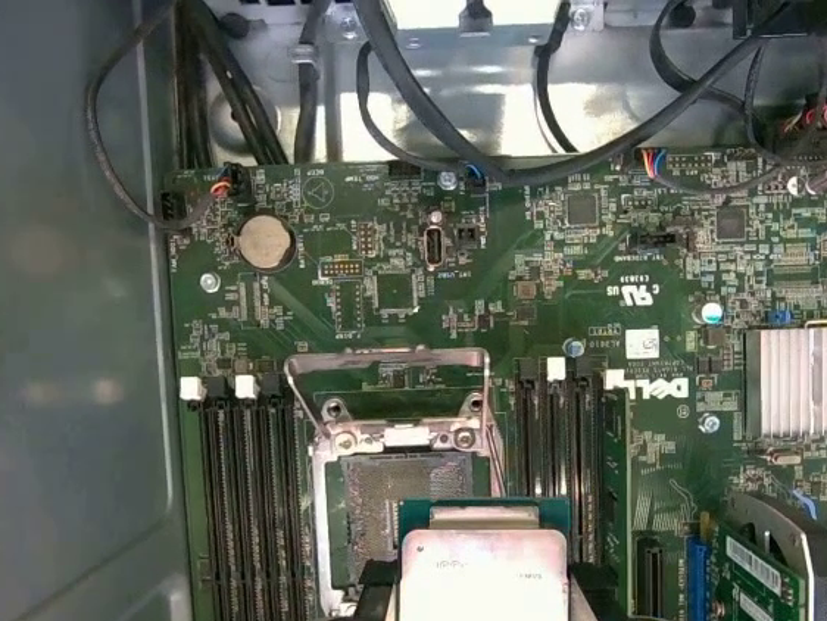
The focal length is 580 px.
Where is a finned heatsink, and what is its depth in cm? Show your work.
Pixel: (811, 375)
Opposite edges: (810, 328), (810, 434)
Span in the image = 434 − 328 = 106 px
True span ≈ 4.1 cm
Distance = focal length × true span / span in the image = 580 × 4.1 / 106 = 22.4 cm
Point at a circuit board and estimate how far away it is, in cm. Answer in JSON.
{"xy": [586, 280], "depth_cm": 23.1}
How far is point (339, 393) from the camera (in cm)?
23.4
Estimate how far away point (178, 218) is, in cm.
22.5
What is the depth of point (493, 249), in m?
0.230
